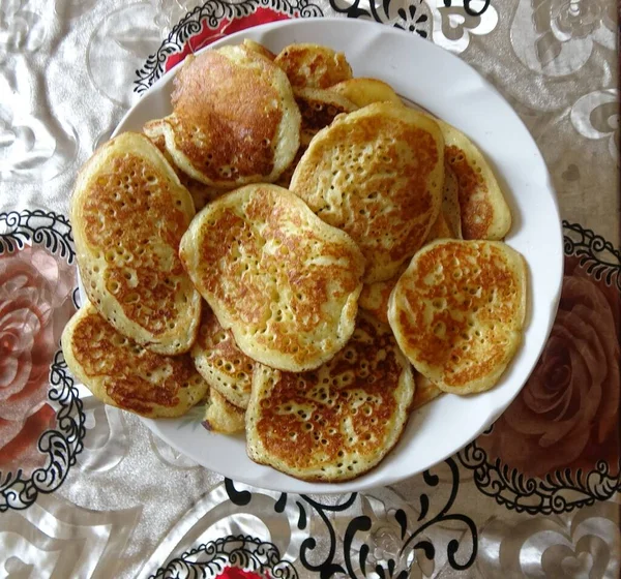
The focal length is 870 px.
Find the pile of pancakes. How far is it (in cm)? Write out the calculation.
Pixel: (292, 261)
Opposite edges: (71, 220), (525, 301)
Size in pixels = √((525 − 71)² + (301 − 220)²) = 461 px
Actual size ≈ 23.5 cm
Distance from the camera = focal length × actual size ÷ size in pixels = 870 × 23.5 ÷ 461 = 44.3 cm
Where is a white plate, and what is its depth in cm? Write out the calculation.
Pixel: (529, 238)
Opposite edges: (376, 486), (434, 48)
Size in pixels = √((434 − 376)² + (486 − 48)²) = 442 px
Actual size ≈ 23.1 cm
Distance from the camera = focal length × actual size ÷ size in pixels = 870 × 23.1 ÷ 442 = 45.5 cm
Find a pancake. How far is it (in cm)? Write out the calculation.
Pixel: (135, 244)
Opposite edges: (114, 139), (159, 352)
Size in pixels = √((159 − 114)² + (352 − 139)²) = 218 px
Actual size ≈ 11.1 cm
Distance from the camera = focal length × actual size ÷ size in pixels = 870 × 11.1 ÷ 218 = 44.3 cm
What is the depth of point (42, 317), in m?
0.52
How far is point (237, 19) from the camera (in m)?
0.52
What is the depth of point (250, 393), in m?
0.45
